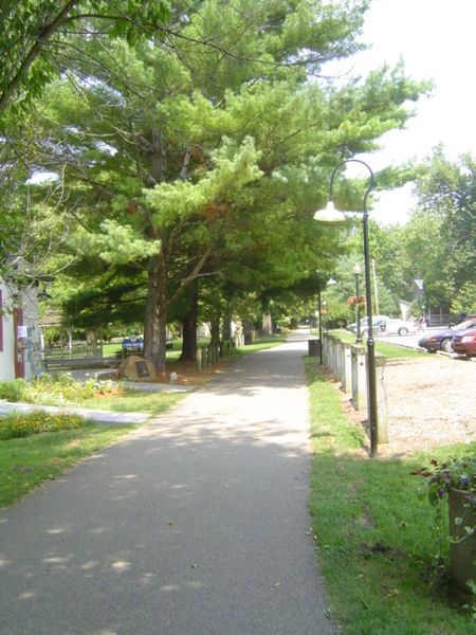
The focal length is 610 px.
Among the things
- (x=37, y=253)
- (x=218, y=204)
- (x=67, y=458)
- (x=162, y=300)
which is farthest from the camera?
(x=162, y=300)

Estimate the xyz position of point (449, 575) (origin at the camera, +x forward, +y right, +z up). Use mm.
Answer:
(3855, 1341, -1636)

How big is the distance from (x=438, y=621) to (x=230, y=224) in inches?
601

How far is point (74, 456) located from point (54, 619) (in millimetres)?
4989

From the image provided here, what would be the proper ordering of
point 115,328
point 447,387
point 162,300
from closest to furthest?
point 447,387 → point 162,300 → point 115,328

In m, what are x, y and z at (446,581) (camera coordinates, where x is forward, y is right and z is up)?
(3.86, 1.33, -1.68)

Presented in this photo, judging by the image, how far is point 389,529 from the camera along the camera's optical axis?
500 cm

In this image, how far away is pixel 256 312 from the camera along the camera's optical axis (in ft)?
157

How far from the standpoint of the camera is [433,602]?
3.70 meters

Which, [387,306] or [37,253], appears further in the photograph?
[387,306]

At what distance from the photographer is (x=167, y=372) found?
21453 millimetres

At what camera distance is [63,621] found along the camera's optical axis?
371 cm

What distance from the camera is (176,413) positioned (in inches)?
497

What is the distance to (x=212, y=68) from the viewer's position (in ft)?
53.7

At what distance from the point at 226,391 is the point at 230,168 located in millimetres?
5860

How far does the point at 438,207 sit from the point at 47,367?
188ft

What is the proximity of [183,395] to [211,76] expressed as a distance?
28.9 feet

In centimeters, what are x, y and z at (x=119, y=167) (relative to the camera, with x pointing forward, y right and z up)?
(1906, -374, 470)

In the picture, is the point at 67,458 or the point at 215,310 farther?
the point at 215,310

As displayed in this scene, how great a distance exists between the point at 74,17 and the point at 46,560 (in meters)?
4.70

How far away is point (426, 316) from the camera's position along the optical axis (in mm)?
73875

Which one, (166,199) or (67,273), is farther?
(67,273)

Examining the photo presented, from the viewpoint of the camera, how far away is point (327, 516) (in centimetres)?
545
